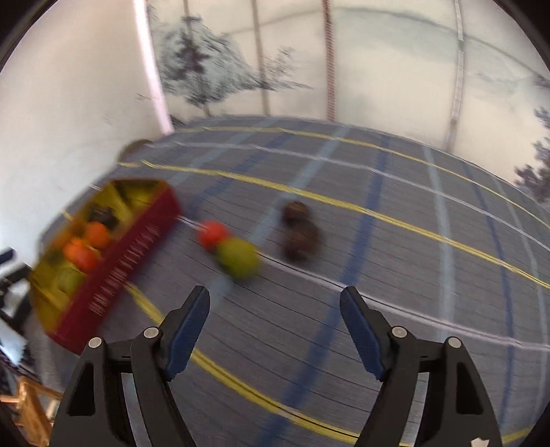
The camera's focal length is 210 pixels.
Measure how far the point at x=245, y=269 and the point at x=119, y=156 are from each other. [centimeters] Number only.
174.8

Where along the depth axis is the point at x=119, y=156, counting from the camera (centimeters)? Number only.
129.5

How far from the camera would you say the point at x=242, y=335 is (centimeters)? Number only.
14.8

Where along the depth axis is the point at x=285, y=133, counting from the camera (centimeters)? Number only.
45.5

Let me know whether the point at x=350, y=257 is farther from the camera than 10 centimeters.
Yes

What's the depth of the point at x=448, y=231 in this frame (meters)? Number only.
0.201

